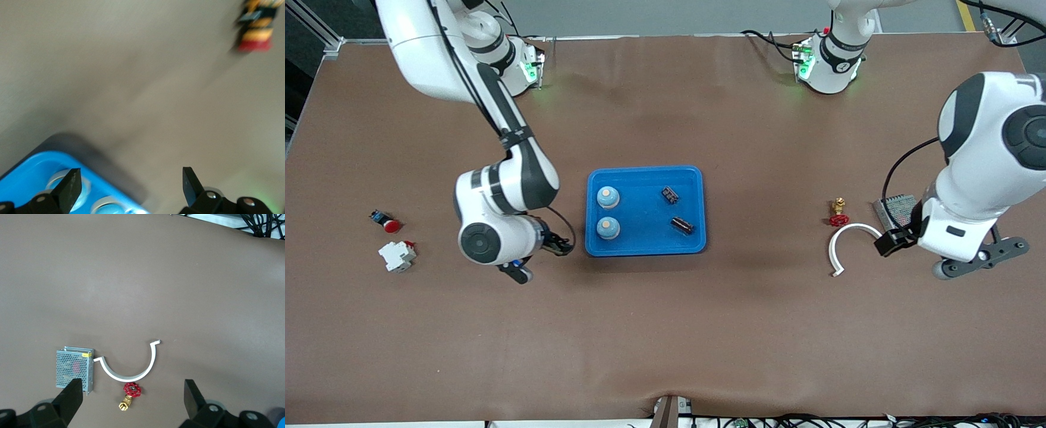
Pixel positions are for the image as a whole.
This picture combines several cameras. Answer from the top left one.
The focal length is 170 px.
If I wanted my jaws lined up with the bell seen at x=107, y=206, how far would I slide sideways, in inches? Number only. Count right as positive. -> -2.0
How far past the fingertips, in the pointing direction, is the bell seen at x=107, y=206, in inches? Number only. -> 4.6
